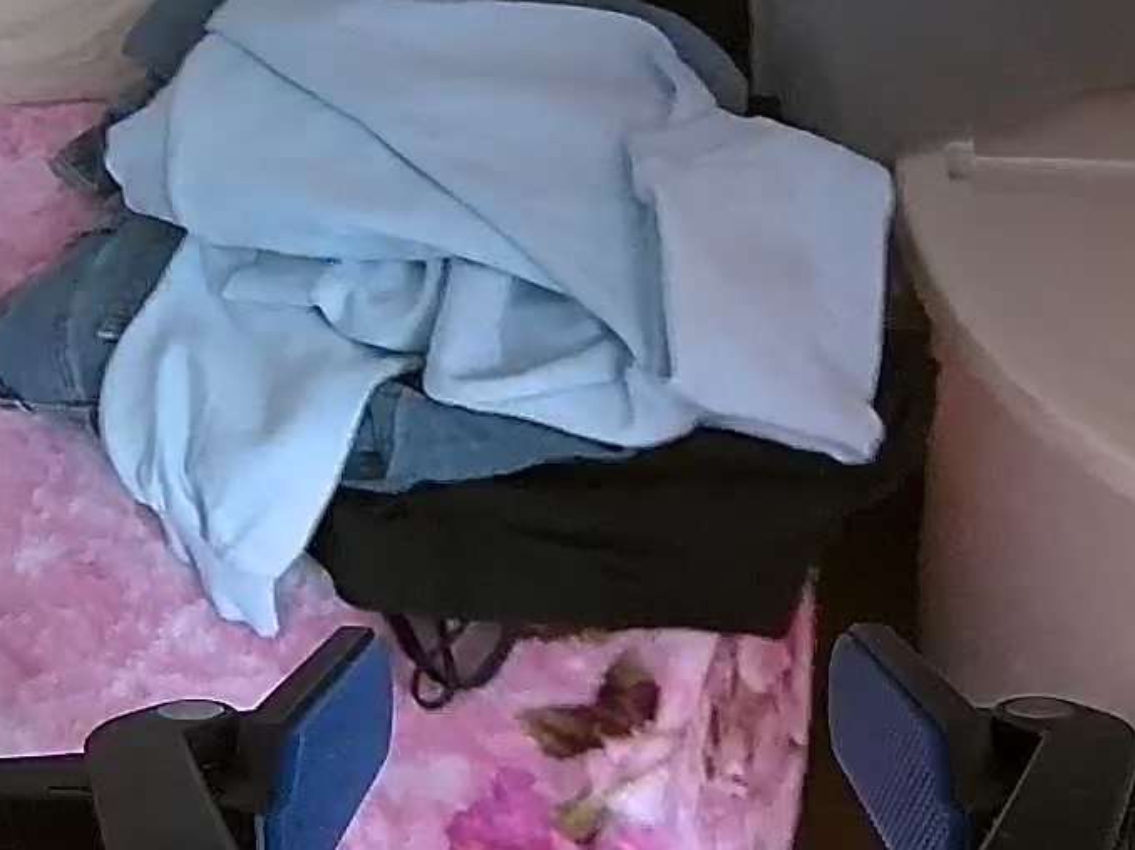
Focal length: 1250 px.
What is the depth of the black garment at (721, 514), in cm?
59.3
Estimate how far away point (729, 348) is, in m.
0.525
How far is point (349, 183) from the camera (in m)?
0.552
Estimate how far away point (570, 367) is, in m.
0.523
